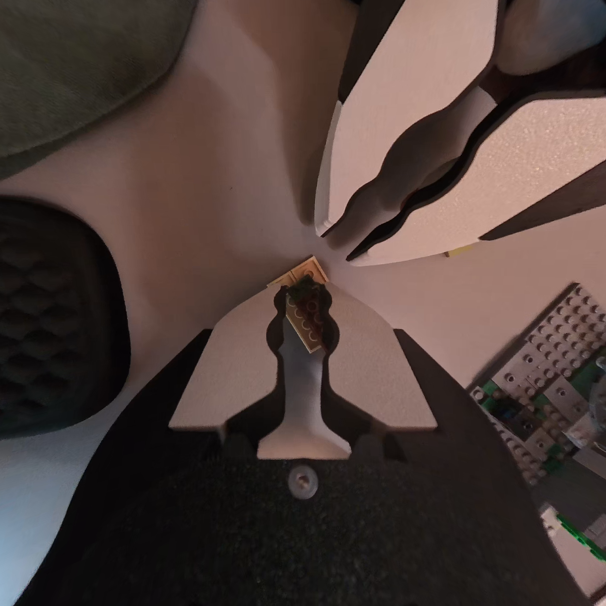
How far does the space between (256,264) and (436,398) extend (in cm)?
11.3

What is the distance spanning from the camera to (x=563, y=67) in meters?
0.075

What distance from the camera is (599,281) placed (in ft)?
0.525

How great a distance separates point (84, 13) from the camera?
10.7 centimetres

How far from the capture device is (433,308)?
0.157 metres

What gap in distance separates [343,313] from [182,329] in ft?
0.333

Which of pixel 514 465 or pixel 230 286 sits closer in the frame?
pixel 514 465

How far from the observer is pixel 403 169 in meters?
0.147

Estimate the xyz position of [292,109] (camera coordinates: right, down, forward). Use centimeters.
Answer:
(-0.6, -10.7, 14.1)

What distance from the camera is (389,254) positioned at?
0.110 metres

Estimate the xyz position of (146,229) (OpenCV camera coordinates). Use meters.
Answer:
(-0.089, -0.041, 0.144)

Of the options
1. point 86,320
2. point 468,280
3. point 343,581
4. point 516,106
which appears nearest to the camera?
point 343,581

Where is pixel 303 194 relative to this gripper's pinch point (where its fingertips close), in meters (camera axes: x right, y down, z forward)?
(0.000, -0.054, 0.002)

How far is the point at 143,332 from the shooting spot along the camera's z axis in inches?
5.93

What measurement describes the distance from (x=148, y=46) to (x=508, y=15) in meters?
0.150

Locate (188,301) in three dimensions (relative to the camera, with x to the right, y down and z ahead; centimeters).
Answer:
(-6.7, -0.1, 15.0)

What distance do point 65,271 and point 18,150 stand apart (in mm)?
72

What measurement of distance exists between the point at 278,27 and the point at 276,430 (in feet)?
0.753

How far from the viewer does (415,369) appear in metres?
0.079

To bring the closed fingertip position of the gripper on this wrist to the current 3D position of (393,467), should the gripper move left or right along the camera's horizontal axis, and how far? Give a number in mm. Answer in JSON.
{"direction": "right", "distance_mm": 18}

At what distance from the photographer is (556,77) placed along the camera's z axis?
0.252 ft

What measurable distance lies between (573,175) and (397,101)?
0.054 m

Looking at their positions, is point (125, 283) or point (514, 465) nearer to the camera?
point (514, 465)

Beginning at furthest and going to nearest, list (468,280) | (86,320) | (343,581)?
(468,280), (86,320), (343,581)

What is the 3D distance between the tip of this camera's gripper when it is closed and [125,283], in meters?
0.103

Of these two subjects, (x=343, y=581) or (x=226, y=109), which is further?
(x=226, y=109)

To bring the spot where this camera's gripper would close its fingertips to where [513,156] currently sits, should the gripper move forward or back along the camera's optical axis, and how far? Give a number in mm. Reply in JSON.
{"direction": "back", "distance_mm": 70}
